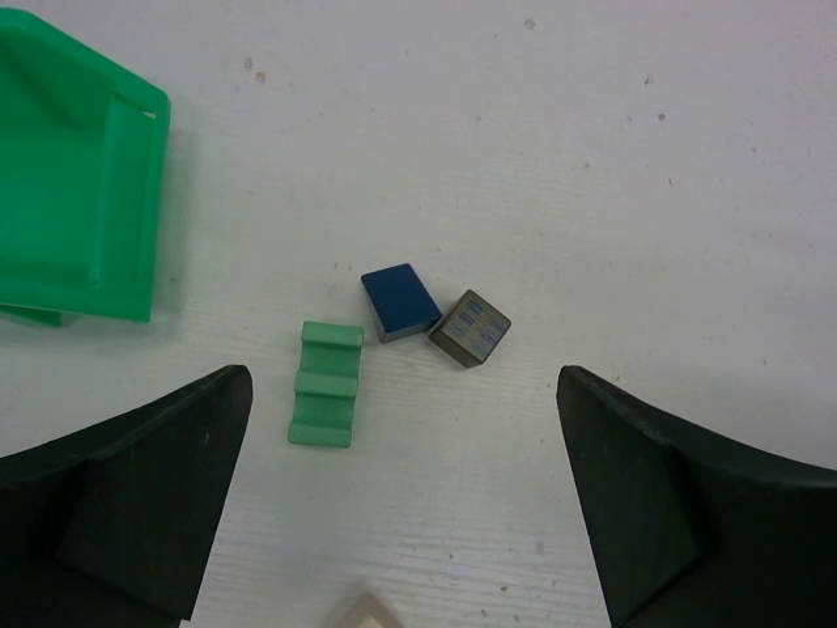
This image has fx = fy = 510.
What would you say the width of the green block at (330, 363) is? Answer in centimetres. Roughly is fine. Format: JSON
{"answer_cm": 3}
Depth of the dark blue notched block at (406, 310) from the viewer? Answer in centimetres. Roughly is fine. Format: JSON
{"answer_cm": 26}
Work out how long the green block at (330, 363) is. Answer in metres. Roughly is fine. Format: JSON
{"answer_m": 0.06}
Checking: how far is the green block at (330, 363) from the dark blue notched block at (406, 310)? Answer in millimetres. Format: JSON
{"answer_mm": 47}
